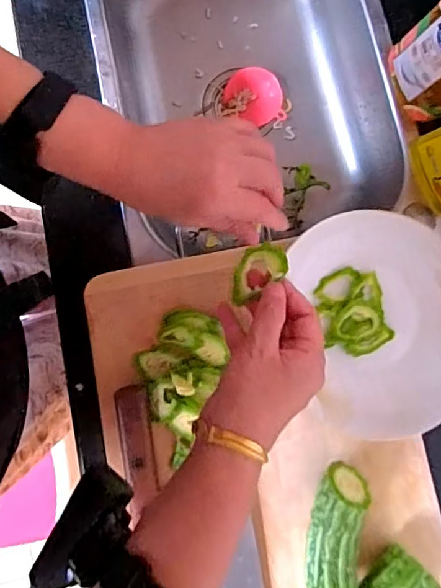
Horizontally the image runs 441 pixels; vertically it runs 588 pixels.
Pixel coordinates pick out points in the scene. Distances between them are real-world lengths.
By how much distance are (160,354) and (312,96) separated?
0.422 metres

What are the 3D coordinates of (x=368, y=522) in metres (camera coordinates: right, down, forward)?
(0.141, 0.203, 0.553)

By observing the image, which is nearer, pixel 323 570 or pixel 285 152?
pixel 323 570

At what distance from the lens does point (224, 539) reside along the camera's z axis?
34.7 cm

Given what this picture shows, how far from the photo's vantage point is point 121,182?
1.119 ft

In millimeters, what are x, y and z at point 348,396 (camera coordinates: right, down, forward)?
(116, 82, 496)

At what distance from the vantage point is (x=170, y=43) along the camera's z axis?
0.654 metres

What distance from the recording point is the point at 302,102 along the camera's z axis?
26.48 inches

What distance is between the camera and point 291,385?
1.212 ft

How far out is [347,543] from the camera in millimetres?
498

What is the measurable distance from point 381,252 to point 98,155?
29.4 cm

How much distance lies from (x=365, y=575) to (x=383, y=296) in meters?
0.246

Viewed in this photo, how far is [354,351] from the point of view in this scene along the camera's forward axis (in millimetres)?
512

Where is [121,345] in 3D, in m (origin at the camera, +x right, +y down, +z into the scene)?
(-0.098, 0.041, 0.513)

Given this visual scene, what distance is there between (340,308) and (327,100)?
0.338m

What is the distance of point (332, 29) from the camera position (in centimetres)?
64.0

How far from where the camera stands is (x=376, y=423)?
1.599 ft

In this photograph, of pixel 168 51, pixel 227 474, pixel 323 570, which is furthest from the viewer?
pixel 168 51

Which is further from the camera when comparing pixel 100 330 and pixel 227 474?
pixel 100 330

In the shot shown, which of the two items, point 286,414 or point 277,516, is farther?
point 277,516

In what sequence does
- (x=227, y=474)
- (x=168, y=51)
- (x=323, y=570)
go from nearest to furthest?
(x=227, y=474) < (x=323, y=570) < (x=168, y=51)

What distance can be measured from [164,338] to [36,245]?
336mm

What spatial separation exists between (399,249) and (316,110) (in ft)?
0.964
